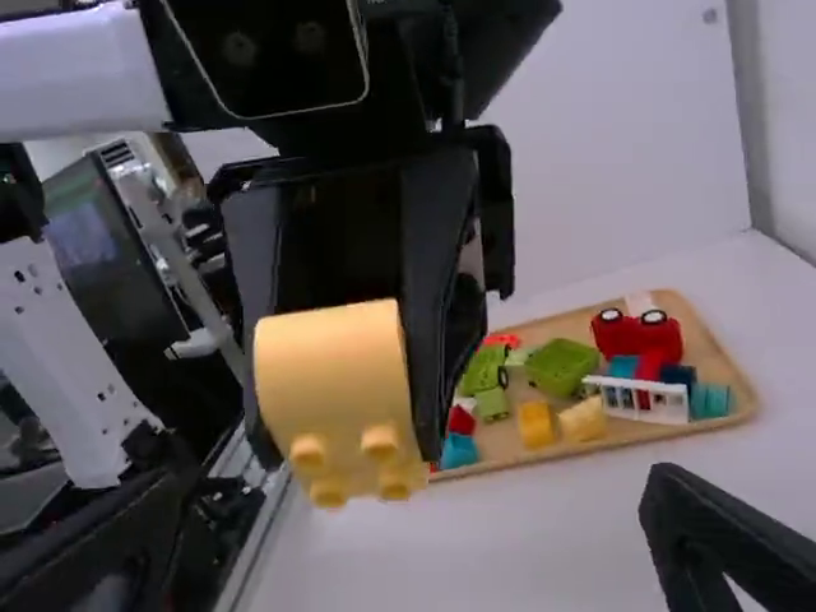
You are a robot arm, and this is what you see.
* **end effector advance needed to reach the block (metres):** 0.02
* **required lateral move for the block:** left
